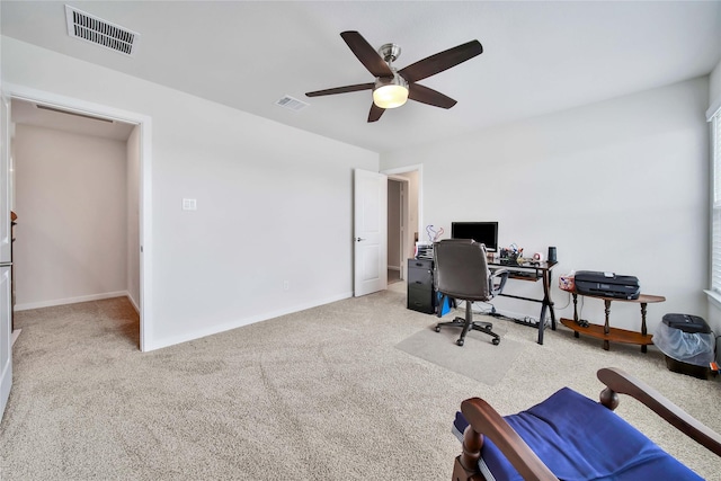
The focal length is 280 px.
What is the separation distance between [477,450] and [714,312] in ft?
9.61

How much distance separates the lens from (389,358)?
2.43 metres

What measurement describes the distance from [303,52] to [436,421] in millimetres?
2690

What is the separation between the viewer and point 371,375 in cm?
215

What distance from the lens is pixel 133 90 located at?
8.13ft

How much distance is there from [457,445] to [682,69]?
3.40 meters

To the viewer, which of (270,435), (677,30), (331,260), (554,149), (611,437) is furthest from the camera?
(331,260)

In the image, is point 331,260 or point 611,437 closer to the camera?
point 611,437

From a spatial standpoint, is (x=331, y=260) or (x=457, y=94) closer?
(x=457, y=94)

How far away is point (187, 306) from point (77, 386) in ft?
3.12

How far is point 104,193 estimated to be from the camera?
432 cm

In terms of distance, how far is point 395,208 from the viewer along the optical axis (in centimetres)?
670

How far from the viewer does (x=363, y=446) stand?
4.83 feet

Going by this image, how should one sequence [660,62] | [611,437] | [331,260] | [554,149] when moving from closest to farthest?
1. [611,437]
2. [660,62]
3. [554,149]
4. [331,260]

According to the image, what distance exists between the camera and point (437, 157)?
4.16m

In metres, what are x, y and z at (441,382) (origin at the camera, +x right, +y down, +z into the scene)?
(0.60, 1.06, 2.07)

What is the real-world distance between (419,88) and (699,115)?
2.57m

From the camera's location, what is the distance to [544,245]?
328 centimetres

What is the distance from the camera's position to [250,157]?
3.25 metres

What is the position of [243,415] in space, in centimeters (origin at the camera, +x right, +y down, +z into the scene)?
(-72, 108, 172)

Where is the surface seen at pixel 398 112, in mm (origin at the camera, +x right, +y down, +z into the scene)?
(427, -1454, 3150)

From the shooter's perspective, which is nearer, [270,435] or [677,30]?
[270,435]

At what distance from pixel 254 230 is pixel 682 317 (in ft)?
13.4
